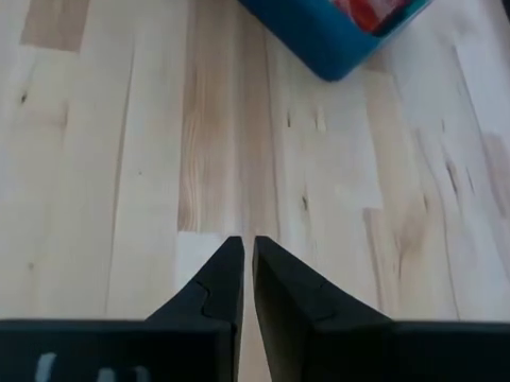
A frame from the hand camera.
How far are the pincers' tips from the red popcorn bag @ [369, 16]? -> approximately 27.2 cm
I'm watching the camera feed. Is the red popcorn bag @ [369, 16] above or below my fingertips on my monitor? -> above
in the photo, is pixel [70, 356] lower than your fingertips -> yes
